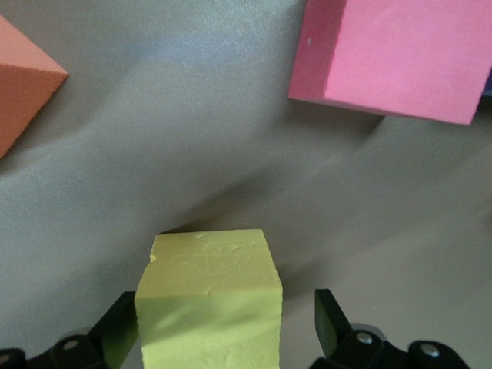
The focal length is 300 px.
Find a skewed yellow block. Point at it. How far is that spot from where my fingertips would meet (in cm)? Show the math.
Where the fingertips would meet: pixel (228, 294), depth ≈ 16.4 cm
Skewed yellow block: pixel (209, 296), depth ≈ 11.8 cm
Ahead = object depth - fingertip depth = 11.8 - 16.4 = -4.6 cm
Right of the fingertips ≈ -0.4 cm
Down from the fingertips ≈ -1.6 cm
Total distance = √(ahead² + right² + down²) = √((-4.6)² + (-0.4)² + (-1.6)²) = 4.9 cm
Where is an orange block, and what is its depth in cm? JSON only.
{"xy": [31, 76], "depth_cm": 12.2}
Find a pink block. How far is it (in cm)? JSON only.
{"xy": [409, 58], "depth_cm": 9.8}
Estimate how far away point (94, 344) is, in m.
0.110
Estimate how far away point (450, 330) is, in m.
0.219
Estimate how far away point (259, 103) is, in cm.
15.8
